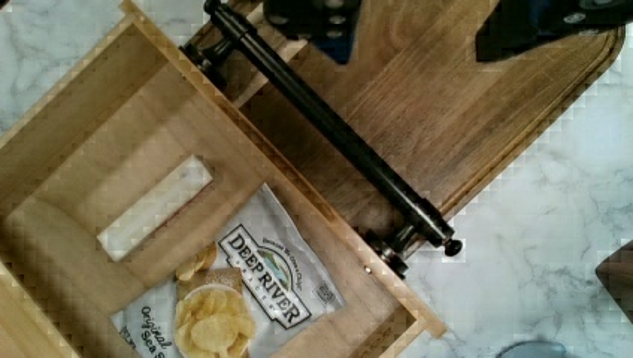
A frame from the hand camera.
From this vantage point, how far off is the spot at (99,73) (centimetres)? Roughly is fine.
40

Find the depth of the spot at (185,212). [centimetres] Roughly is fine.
44

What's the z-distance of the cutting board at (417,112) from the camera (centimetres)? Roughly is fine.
45

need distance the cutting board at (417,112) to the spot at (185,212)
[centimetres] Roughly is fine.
24

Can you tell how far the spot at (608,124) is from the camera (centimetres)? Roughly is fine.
44

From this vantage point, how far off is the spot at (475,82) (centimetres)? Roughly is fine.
45

